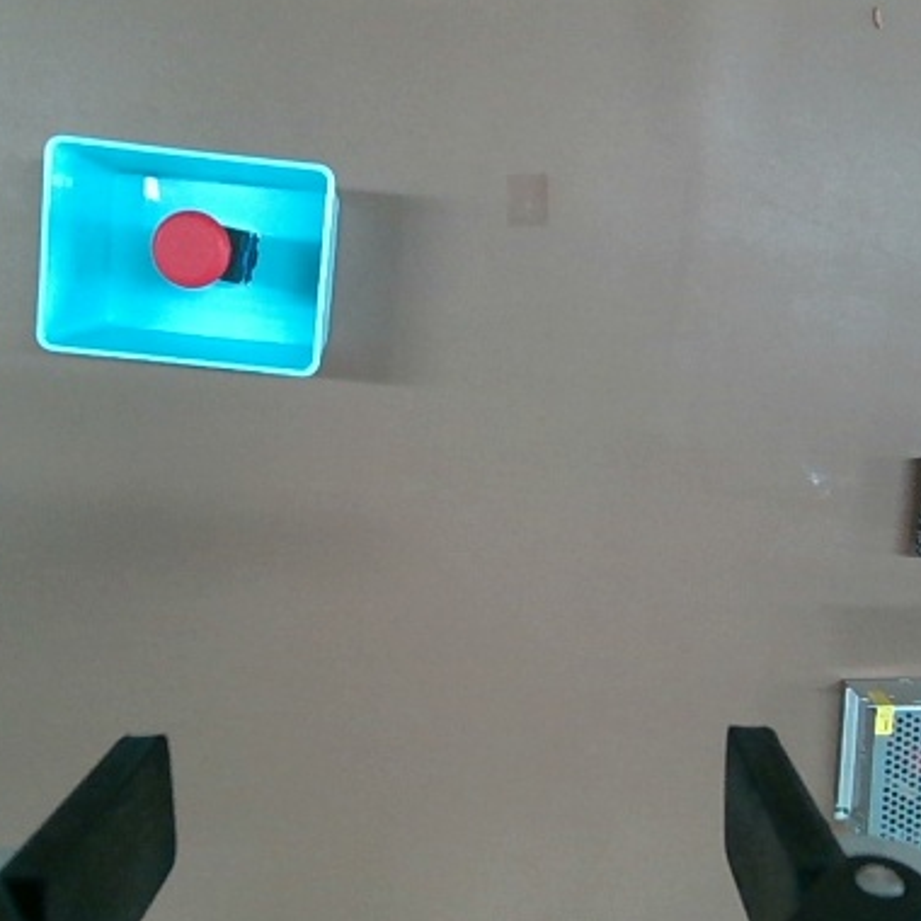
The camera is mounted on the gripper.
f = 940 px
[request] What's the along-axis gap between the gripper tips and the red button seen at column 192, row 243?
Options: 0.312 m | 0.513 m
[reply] 0.312 m
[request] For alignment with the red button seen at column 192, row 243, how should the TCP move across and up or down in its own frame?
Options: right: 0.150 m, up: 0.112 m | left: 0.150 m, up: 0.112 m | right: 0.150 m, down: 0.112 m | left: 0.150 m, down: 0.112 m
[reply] left: 0.150 m, up: 0.112 m
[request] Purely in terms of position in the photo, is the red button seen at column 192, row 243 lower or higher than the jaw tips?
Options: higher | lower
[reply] higher
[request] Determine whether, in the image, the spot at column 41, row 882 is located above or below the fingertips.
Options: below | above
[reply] below
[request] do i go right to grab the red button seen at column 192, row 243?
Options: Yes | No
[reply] No
